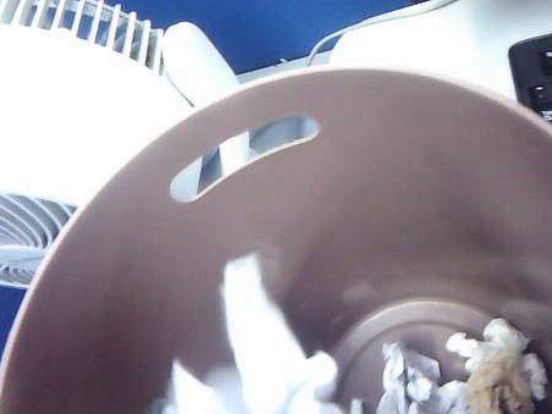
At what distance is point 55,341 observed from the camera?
21.0cm

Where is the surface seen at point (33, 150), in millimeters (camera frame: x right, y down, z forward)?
(-126, -30, 300)

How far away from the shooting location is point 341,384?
1.274 ft

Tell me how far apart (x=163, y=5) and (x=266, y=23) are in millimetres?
101

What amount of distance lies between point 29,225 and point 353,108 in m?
0.219

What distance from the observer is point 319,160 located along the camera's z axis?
0.803 feet

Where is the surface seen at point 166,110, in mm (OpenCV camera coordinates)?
(-66, -59, 341)

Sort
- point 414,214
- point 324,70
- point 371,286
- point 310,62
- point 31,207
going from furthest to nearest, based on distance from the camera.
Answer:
point 310,62 → point 371,286 → point 31,207 → point 414,214 → point 324,70

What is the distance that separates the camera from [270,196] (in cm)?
26.3

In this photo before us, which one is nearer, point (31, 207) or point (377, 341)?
point (31, 207)

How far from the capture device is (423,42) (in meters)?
0.476

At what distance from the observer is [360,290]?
364 millimetres

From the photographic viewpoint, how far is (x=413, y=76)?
17.2 cm

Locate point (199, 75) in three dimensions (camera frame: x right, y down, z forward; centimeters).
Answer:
(-4.9, -8.5, 35.6)

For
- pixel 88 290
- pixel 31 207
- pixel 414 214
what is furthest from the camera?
pixel 31 207

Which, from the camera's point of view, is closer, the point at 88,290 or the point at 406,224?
the point at 88,290

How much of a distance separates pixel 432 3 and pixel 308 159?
0.321 meters

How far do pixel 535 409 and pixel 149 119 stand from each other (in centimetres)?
28.5

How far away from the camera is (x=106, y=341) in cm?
23.6

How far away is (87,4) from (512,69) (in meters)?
0.301

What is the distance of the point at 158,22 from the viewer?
0.562m

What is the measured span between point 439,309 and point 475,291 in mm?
44
